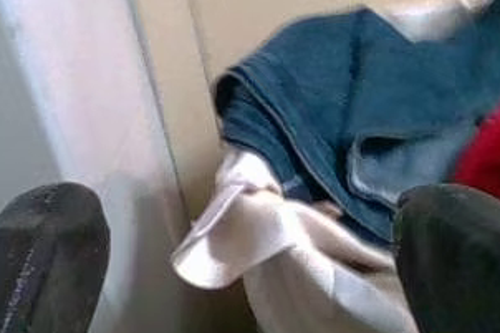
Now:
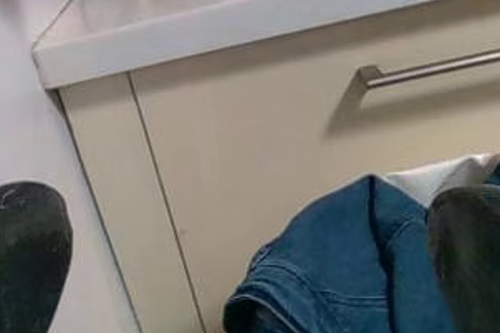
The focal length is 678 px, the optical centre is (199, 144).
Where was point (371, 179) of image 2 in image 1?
[363, 11]
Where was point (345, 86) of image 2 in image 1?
out of view
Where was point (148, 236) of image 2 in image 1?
[181, 54]
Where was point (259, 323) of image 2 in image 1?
[234, 94]
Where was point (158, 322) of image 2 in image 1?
[184, 133]
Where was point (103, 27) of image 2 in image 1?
out of view
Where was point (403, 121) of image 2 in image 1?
out of view
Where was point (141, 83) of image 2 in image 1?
out of view
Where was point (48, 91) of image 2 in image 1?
out of view
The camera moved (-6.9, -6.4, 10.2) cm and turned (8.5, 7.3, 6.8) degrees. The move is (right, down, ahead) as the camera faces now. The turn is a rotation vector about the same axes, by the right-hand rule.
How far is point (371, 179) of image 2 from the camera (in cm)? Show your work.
Same point in image 1: (363, 11)
Lens distortion: small
With the camera's turn undone = (363, 11) rotated by (-8.5, -7.3, -6.8) degrees = (261, 102)
Parallax in x = 261 - 371 = -110 px
Pixels from centre = 261 - 199 = 62 px
Depth = (focal length * move right - pixels from centre * move ahead) / parallax = (678 * (-6.9) - 62 * 10.2) / (-110) = (-4678.2 - 632.4) / (-110) = -5310.6 / (-110) = 48.3 cm
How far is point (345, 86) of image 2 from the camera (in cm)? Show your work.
Same point in image 1: out of view, so can't triangulate
Depth ≈ 55.7 cm
